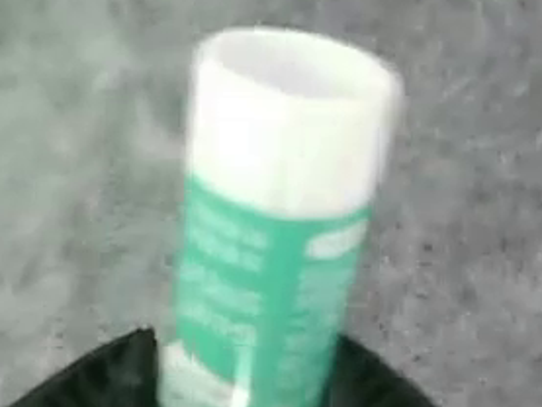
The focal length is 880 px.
**camera to pixel x=118, y=69 distance pls
Report lengths in millimeters. Leave out the unit.**
136

**Which one is more in the foreground, pixel x=449, y=402 or pixel x=231, y=177?**
pixel x=231, y=177

**please estimate depth for pixel x=382, y=382
Report lengths in millimeters. Leave out the unit.**
119

